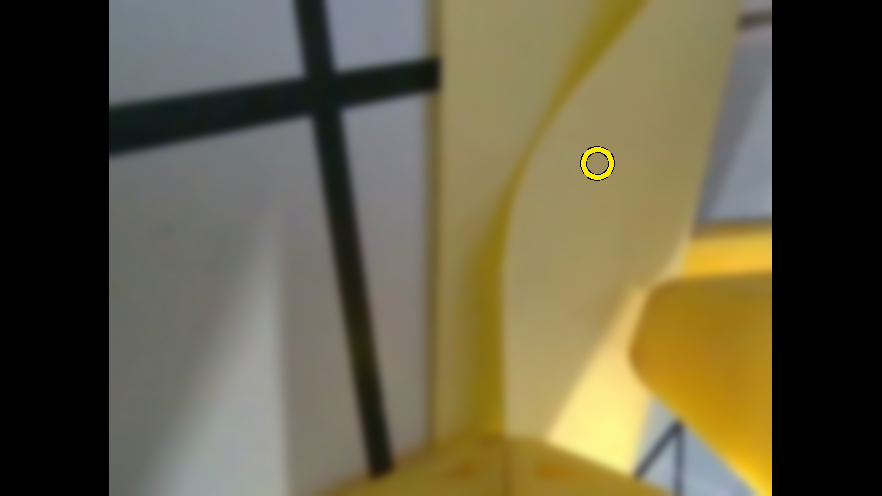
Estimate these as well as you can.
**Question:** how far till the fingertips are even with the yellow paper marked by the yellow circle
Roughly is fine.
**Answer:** 30 millimetres

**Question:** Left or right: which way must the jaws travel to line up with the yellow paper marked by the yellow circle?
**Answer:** right

